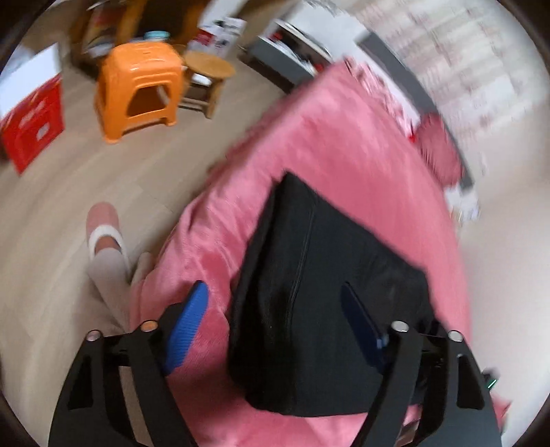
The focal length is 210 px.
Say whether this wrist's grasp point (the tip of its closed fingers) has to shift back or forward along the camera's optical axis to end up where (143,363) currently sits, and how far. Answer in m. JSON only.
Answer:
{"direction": "back", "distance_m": 0.082}

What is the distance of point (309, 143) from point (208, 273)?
0.830 feet

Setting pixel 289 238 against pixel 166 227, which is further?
pixel 166 227

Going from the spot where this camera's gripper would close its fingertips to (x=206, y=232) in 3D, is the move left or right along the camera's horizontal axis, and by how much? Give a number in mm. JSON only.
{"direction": "left", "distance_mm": 54}

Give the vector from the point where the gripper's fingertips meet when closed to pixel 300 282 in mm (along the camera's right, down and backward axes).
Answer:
(21, 7, -32)

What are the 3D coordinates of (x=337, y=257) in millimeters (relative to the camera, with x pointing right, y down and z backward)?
(61, 28, -200)

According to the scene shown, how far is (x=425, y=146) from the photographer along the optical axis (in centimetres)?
133.1

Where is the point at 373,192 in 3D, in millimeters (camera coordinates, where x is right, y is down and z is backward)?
(184, -68, -361)

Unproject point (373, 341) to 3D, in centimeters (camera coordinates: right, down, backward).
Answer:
(3.8, 4.4, -6.7)

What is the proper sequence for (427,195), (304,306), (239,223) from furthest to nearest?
(427,195) → (239,223) → (304,306)

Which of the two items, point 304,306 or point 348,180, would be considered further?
point 348,180

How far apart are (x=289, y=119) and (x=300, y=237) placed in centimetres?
24.0

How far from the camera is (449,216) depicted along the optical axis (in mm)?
1203

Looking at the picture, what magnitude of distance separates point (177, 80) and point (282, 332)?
29.92 inches

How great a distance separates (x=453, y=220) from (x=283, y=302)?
2439mm

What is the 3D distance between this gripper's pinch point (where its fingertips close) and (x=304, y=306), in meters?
0.04

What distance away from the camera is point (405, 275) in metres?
0.29

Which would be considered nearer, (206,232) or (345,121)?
(206,232)

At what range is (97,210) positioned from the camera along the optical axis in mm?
386

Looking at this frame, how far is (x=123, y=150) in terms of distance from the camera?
1.761 ft

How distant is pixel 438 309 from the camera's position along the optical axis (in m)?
0.41

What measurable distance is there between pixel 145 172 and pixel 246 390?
670 millimetres

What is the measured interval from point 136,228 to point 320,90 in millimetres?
629

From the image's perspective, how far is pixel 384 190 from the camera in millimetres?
398

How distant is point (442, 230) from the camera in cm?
75.8

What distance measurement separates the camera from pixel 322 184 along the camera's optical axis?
0.914 feet

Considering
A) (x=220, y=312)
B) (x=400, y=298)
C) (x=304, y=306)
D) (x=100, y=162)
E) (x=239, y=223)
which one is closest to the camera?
(x=220, y=312)
